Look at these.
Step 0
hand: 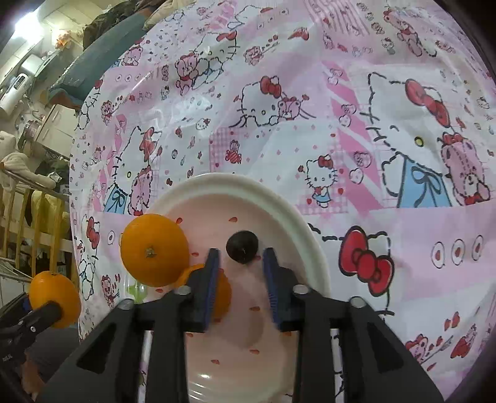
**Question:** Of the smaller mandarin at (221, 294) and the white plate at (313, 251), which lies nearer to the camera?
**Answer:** The white plate.

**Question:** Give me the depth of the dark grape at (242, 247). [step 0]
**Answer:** 135 mm.

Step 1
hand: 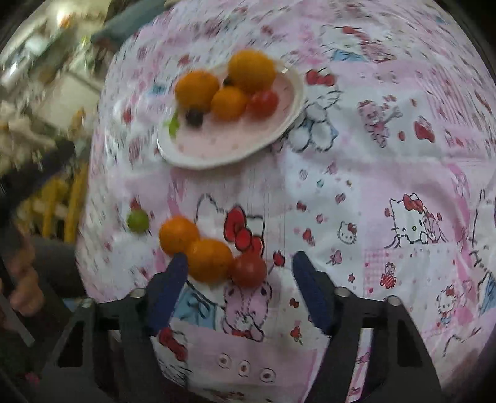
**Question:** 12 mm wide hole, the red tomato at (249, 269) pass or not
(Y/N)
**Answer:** N.

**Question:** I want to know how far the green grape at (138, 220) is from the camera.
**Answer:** 209 mm.

